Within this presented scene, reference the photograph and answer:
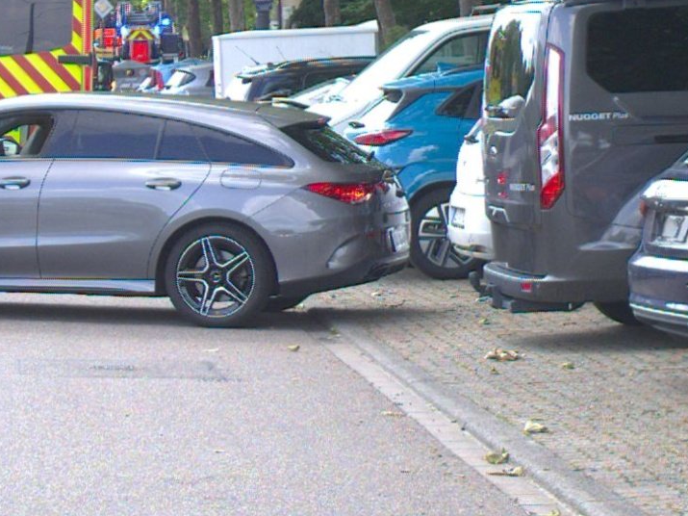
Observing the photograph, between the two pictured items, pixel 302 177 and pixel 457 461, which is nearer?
pixel 457 461

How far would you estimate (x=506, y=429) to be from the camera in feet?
47.2

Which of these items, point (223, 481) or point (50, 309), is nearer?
point (223, 481)

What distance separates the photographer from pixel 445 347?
19.0 m

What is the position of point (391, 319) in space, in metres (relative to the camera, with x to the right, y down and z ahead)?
(0.29, 0.38, 20.78)

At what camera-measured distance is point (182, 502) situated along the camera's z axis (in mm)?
11949

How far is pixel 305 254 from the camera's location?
20.3 metres

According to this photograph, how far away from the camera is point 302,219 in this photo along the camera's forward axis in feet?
66.6

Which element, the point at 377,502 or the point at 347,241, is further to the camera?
the point at 347,241

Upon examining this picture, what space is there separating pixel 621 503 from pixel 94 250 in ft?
29.9

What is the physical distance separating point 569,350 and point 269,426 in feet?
13.1

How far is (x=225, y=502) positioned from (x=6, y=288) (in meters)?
8.98

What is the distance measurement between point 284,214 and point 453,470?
7.30 metres

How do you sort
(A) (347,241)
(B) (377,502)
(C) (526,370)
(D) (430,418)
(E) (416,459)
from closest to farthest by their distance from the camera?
(B) (377,502)
(E) (416,459)
(D) (430,418)
(C) (526,370)
(A) (347,241)

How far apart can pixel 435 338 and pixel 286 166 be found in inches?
68.0

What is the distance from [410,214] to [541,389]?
4297mm

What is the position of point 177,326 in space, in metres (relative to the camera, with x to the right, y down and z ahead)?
(-1.02, 0.42, 20.16)

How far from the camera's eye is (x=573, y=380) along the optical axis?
16634 mm

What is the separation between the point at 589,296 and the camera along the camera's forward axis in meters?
17.9

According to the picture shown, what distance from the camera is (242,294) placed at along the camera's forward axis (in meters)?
20.3

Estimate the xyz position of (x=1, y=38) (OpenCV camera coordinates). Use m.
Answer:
(-3.24, -2.07, 31.05)

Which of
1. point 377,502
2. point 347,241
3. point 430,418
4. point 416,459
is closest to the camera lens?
point 377,502

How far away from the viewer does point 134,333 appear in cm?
1980
